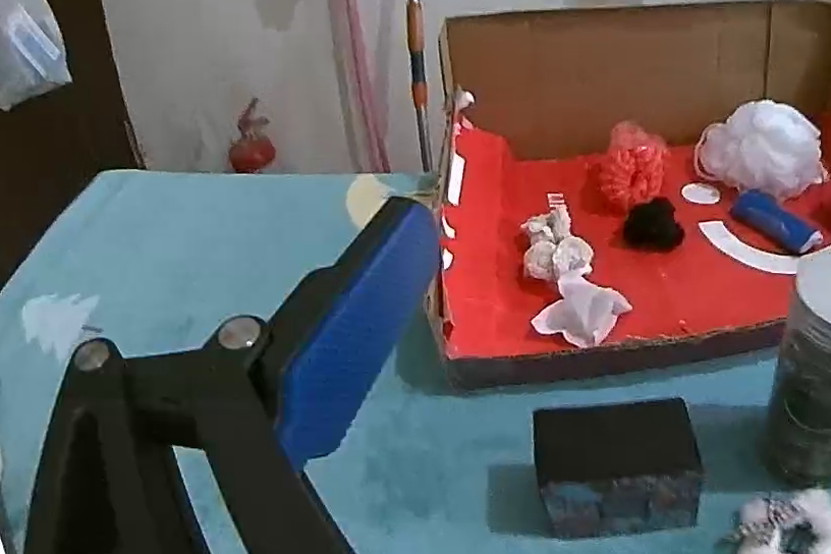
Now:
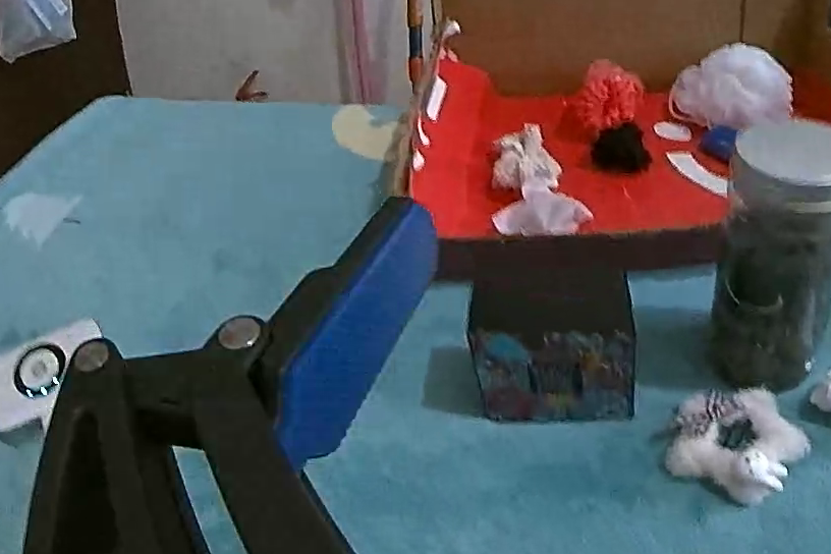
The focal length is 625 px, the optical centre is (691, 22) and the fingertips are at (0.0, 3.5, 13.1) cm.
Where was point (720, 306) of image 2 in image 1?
[776, 417]
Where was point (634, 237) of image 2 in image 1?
[682, 343]
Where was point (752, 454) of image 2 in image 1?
out of view
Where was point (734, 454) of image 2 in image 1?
out of view
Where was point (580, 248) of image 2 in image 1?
[630, 360]
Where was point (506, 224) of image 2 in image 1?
[546, 325]
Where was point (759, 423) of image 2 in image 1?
[818, 525]
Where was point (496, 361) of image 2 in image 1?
[566, 500]
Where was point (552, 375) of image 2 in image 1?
[621, 507]
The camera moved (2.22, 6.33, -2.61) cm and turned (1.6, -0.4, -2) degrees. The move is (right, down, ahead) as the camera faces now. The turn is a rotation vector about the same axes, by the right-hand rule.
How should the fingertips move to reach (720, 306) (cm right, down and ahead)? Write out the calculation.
Same point in image 1: (776, 417)
Lens distortion: too large to triangulate
Depth by eye ≈ 26.7 cm
Right of the camera ≈ 1.3 cm
Down from the camera ≈ 13.0 cm
Offset = (right, down, depth) − fingertips = (1.3, 13.0, 26.7) − (0.0, 3.5, 13.1) = (1.3, 9.5, 13.6) cm
Between the fingers? no
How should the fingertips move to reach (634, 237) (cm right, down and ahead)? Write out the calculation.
Same point in image 1: (682, 343)
Lens distortion: too large to triangulate
Depth by eye ≈ 32.6 cm
Right of the camera ≈ -3.1 cm
Down from the camera ≈ 11.7 cm
Offset = (right, down, depth) − fingertips = (-3.1, 11.7, 32.6) − (0.0, 3.5, 13.1) = (-3.1, 8.2, 19.5) cm
Between the fingers? no
